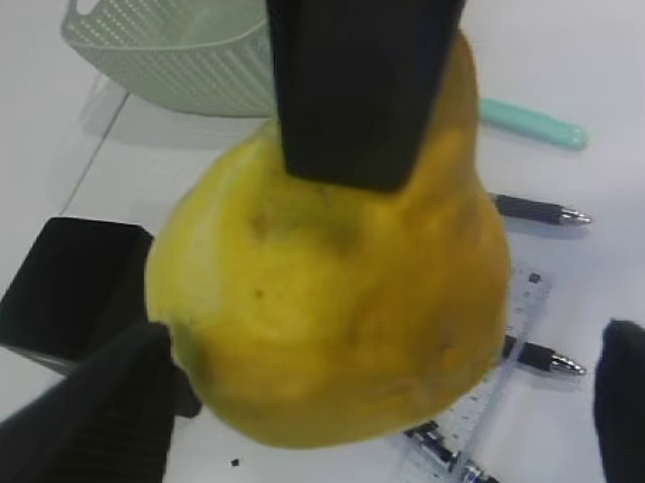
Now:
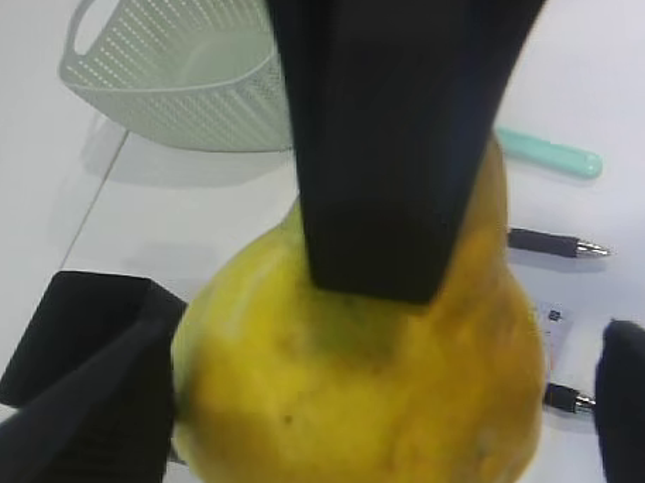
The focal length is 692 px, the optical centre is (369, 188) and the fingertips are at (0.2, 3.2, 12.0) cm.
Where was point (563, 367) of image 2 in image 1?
[541, 327]
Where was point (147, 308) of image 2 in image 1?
[137, 255]
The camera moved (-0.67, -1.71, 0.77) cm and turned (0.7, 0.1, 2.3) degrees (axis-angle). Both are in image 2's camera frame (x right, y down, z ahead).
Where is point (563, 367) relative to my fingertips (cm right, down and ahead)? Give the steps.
Match in image 1: (541, 327)
Lens distortion: small
With the camera's turn undone = (541, 327) rotated by (-0.7, -0.1, -2.3) degrees = (546, 329)
Shift in y = 329 - 367 = -38 px
Pixels from centre = 329 - 188 = 141 px
Depth = (focal length * move down - pixels from centre * move ahead) / shift = (692 * (-1.71) - 141 * 0.77) / (-38) = (-1183.32 - 108.57) / (-38) = -1291.89 / (-38) = 34.0 cm
Right of the camera = (x - centre x) * depth / focal length = (563 - 369) * 34.0 / 692 = 9.5 cm
Down from the camera = (y - centre y) * depth / focal length = (367 - 188) * 34.0 / 692 = 8.8 cm
Offset = (right, down, depth) - fingertips = (9.5, 8.8, 34.0) - (0.2, 3.2, 12.0) = (9.3, 5.6, 22.0) cm
Between the fingers? no
